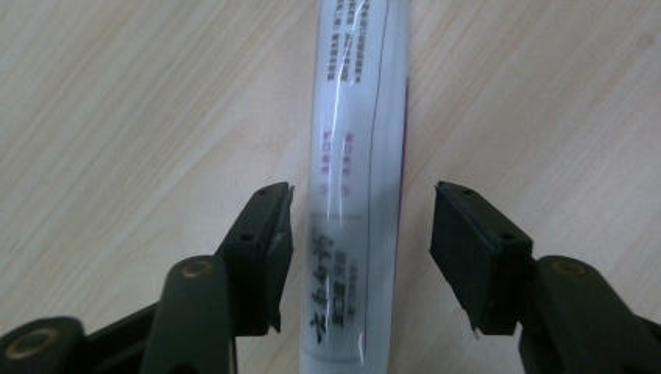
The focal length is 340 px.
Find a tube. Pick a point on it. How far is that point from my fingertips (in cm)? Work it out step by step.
Where the fingertips would meet: pixel (361, 206), depth ≈ 11.2 cm
Tube: pixel (360, 77), depth ≈ 10.7 cm
Forward = object depth - fingertip depth = 10.7 - 11.2 = -0.5 cm
Right of the fingertips ≈ -0.1 cm
Down from the fingertips ≈ -4.1 cm
Distance = √(forward² + right² + down²) = √((-0.5)² + (-0.1)² + (-4.1)²) = 4.1 cm
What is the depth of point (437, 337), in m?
0.133
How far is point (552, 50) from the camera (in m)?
0.131
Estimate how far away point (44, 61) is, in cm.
13.5
